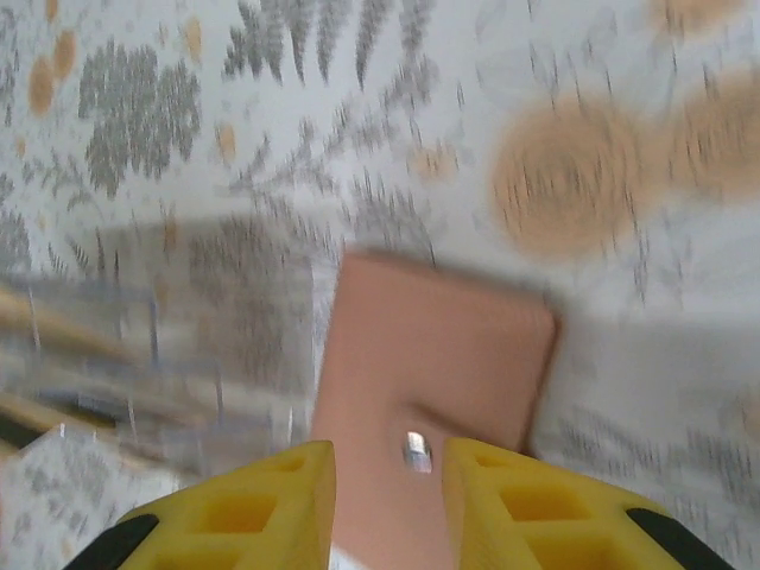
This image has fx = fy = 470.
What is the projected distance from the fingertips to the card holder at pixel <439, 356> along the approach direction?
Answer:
0.049 meters from the fingertips.
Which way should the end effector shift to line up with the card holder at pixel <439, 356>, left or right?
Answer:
Right for the card holder at pixel <439, 356>.
